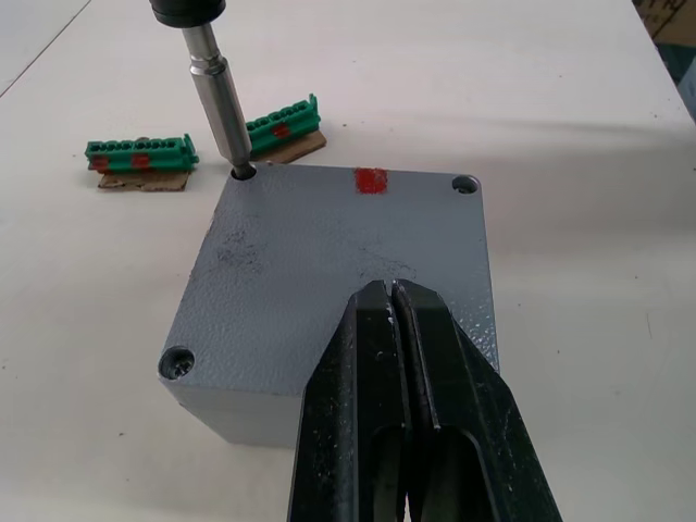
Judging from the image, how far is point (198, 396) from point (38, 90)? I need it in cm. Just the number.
25.7

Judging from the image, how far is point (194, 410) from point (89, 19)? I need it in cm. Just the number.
32.2

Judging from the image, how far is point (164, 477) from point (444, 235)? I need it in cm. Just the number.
11.5

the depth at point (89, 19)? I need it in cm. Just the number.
30.4

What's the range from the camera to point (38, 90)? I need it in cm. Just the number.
25.6

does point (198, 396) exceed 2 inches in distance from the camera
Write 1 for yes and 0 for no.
1

